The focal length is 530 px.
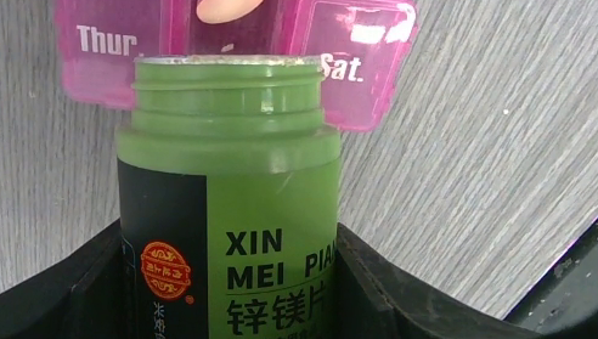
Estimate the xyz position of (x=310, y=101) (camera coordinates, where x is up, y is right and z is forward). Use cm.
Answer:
(1.3, 0.2, 10.2)

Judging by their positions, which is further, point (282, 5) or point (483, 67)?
point (483, 67)

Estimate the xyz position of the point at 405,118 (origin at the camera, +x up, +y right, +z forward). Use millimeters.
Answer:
(16, 33, 172)

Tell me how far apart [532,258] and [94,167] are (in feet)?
0.567

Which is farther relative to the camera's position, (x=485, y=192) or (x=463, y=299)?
(x=463, y=299)

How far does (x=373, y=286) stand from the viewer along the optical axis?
3.67 inches

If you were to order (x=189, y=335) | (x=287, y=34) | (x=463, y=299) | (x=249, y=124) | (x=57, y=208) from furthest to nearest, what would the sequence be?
(x=463, y=299) > (x=57, y=208) > (x=287, y=34) > (x=249, y=124) > (x=189, y=335)

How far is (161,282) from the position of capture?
9.2 centimetres

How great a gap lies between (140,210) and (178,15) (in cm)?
5.1

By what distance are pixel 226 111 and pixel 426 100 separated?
0.092 m

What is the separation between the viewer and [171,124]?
9.5 cm

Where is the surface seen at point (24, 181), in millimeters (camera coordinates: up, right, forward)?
(-4, -98, 177)

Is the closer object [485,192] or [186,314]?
[186,314]

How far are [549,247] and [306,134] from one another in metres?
0.155

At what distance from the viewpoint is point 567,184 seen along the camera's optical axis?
0.195 meters

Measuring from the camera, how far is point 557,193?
0.198 metres

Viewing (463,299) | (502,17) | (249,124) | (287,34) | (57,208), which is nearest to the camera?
(249,124)

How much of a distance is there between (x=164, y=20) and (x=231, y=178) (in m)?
0.050

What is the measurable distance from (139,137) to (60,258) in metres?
0.132

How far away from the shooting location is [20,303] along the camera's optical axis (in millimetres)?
75

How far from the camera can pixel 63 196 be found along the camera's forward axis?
0.183m

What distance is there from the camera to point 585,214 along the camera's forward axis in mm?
206

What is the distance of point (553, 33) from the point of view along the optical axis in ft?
0.516
